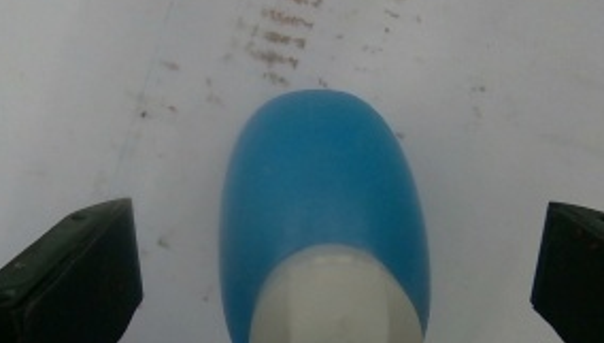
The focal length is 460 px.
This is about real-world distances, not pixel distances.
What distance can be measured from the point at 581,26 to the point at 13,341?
302 mm

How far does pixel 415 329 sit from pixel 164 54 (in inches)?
8.74

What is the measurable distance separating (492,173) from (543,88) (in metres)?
0.055

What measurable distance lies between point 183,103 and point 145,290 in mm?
115

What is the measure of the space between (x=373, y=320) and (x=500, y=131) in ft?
0.735

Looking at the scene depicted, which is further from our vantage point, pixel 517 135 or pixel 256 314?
pixel 517 135

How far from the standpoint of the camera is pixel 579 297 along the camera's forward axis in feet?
0.278

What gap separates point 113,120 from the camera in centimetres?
26.3

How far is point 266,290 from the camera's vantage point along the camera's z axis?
0.298ft

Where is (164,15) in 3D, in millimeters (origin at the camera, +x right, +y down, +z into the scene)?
(-76, -86, 257)

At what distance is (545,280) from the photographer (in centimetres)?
9.4

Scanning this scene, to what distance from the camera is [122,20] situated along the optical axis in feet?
0.843

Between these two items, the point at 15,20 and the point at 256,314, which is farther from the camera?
the point at 15,20

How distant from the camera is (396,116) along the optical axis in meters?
0.270

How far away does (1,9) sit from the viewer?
25.5 cm

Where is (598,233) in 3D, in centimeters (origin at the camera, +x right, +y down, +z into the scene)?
(5.2, 1.1, 8.1)

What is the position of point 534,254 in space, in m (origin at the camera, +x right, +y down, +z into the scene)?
(0.142, 0.051, 0.284)

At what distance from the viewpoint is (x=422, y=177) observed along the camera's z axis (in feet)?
0.903

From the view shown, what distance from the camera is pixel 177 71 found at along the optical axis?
261 mm

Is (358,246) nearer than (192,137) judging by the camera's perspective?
Yes

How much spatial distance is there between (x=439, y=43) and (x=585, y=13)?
0.083 m
